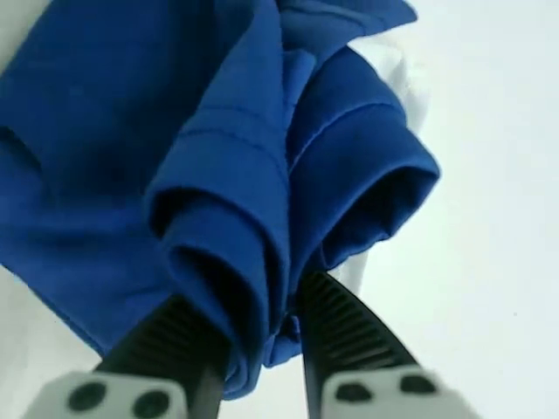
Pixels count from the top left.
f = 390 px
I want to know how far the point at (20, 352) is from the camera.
0.196m
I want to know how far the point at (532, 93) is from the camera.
0.228m
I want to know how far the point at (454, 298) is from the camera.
0.249m
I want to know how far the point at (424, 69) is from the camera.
0.210m
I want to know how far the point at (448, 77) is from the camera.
0.214m
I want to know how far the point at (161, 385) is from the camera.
0.073m
